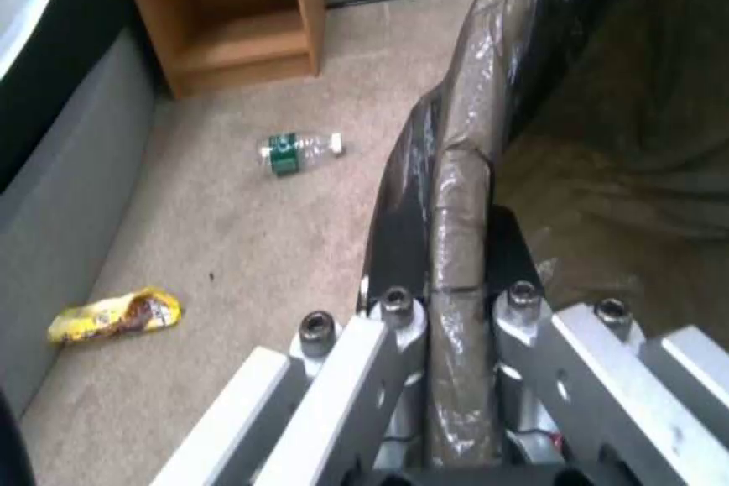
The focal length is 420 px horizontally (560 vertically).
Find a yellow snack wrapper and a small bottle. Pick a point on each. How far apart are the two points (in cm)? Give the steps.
Yellow snack wrapper: at (149, 308), depth ≈ 67.5 cm
Small bottle: at (286, 153), depth ≈ 84.3 cm
Difference across the image ≈ 26.8 cm
Depth difference = 84.3 - 67.5 = 16.8 cm
Total distance = √(difference across the image² + depth difference²) = √(26.8² + 16.8²) = 31.6 cm
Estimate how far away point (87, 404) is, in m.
0.618
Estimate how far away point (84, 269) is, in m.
0.730
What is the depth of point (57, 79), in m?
0.726
